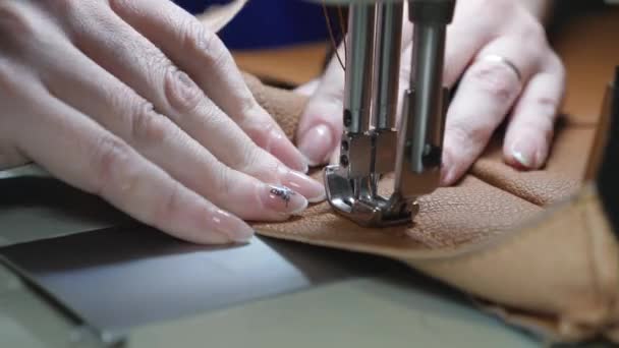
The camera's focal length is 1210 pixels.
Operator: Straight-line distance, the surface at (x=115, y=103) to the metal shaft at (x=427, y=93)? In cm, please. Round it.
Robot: It's about 10 cm.
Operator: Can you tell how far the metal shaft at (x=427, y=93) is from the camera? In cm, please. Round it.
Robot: The metal shaft at (x=427, y=93) sits about 34 cm away.
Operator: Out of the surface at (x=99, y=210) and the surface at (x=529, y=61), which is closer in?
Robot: The surface at (x=99, y=210), it seems.
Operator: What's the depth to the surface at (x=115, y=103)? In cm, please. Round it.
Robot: It's 37 cm away.
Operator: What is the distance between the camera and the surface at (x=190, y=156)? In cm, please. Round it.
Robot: About 38 cm from the camera.
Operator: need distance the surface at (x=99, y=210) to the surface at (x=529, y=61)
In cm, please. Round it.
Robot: Looks like 20 cm.
